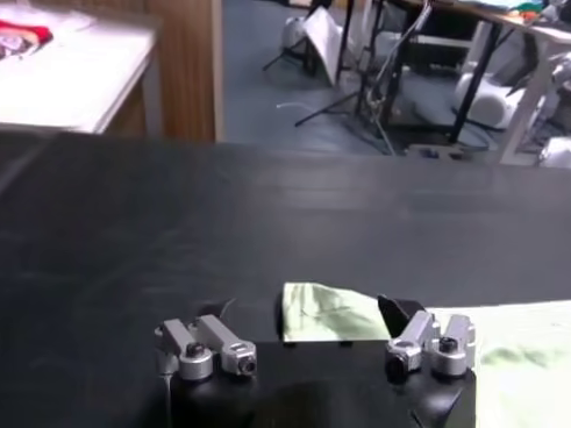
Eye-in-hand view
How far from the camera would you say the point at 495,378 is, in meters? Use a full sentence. From the lens, the point at 495,378 is about 0.226 m away.
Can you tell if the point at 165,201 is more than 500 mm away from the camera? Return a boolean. false
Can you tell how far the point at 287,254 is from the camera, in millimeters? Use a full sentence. The depth of the point at 287,254 is 299 mm.
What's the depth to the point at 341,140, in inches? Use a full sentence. Relative to the camera, the point at 341,140 sits at a depth of 88.5 in.
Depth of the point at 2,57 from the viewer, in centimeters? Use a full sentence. The z-distance from the camera to the point at 2,57 is 52.3 cm.
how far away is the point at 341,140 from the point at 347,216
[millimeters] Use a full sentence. distance from the point at 347,216 to the point at 341,140 is roughly 1975 mm
